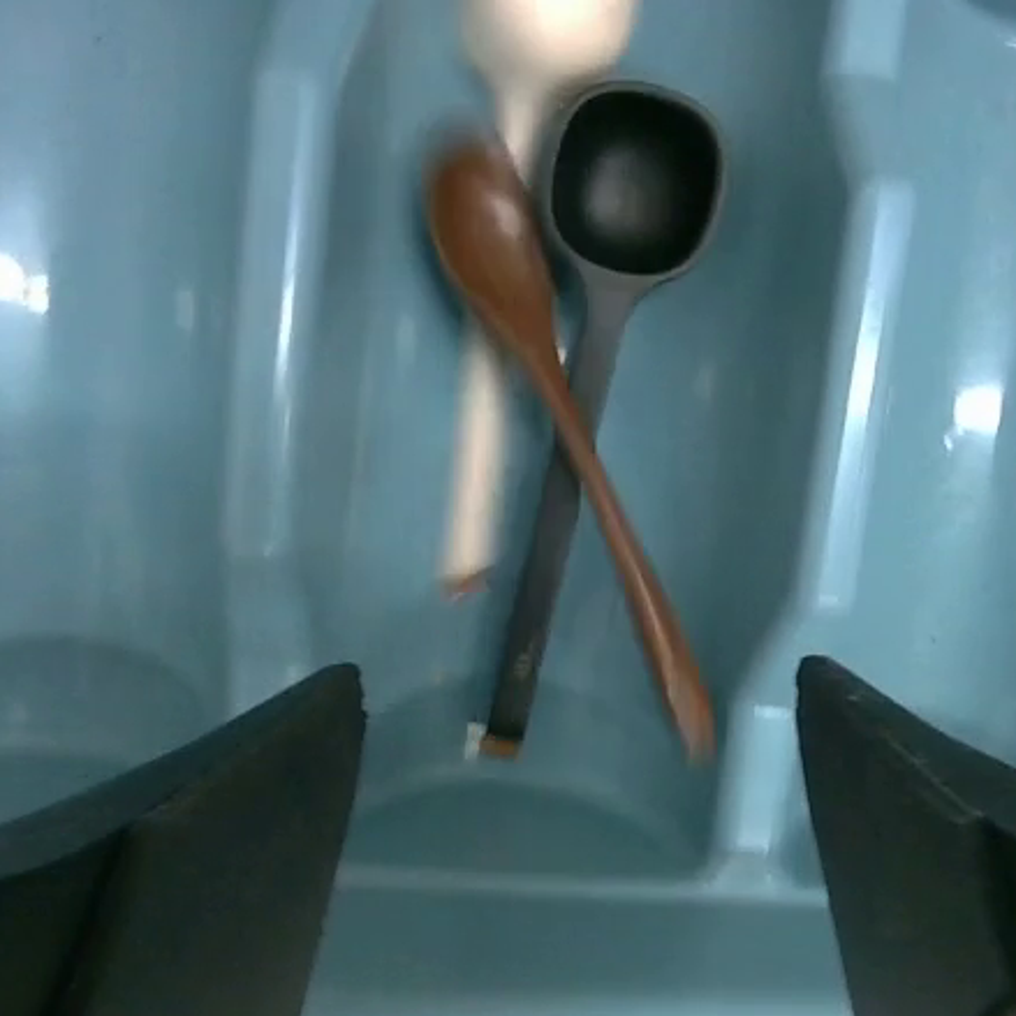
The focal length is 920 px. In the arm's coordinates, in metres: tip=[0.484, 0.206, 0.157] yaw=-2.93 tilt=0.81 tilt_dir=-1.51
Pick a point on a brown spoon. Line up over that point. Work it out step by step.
Brown spoon: at (480, 214)
Spot straight below the gripper: (537, 606)
Error right in the image ≈ -0.013 m
Error up in the image ≈ 0.098 m
Image right, in the arm's axes = (cos(yaw), sin(yaw)) = (cos(-2.93), sin(-2.93)) = (-0.978, -0.210)
Image up, in the arm's axes = (-sin(yaw), cos(yaw)) = (0.210, -0.978)
Move = error right × image right + error up × image up = -0.013 × (-0.978, -0.210) + 0.098 × (0.210, -0.978) = (0.033, -0.093) m
Goal = tip + move = (0.484, 0.206) + (0.033, -0.093) = (0.517, 0.113) m
Distance to move = √(0.033² + (-0.093)²) = 0.099 m
Lined up already (within 0.02 m)? 0.099 ≥ 0.02, so no
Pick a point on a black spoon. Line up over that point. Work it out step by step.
Black spoon: at (635, 160)
Spot straight below the gripper: (537, 606)
Error right in the image ≈ 0.025 m
Error up in the image ≈ 0.111 m
Image right, in the arm's axes = (cos(yaw), sin(yaw)) = (cos(-2.93), sin(-2.93)) = (-0.978, -0.210)
Image up, in the arm's axes = (-sin(yaw), cos(yaw)) = (0.210, -0.978)
Move = error right × image right + error up × image up = 0.025 × (-0.978, -0.210) + 0.111 × (0.210, -0.978) = (-0.001, -0.114) m
Goal = tip + move = (0.484, 0.206) + (-0.001, -0.114) = (0.483, 0.092) m
Distance to move = √((-0.001)² + (-0.114)²) = 0.114 m
Lined up already (within 0.02 m)? 0.114 ≥ 0.02, so no
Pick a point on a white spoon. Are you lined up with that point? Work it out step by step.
White spoon: at (531, 47)
Spot straight below the gripper: (537, 606)
Error right in the image ≈ 0.000 m
Error up in the image ≈ 0.138 m
Image right, in the arm's axes = (cos(yaw), sin(yaw)) = (cos(-2.93), sin(-2.93)) = (-0.978, -0.210)
Image up, in the arm's axes = (-sin(yaw), cos(yaw)) = (0.210, -0.978)
Move = error right × image right + error up × image up = 0.000 × (-0.978, -0.210) + 0.138 × (0.210, -0.978) = (0.029, -0.135) m
Goal = tip + move = (0.484, 0.206) + (0.029, -0.135) = (0.513, 0.071) m
Distance to move = √(0.029² + (-0.135)²) = 0.138 m
Lined up (within 0.02 m)? 0.138 ≥ 0.02, so no
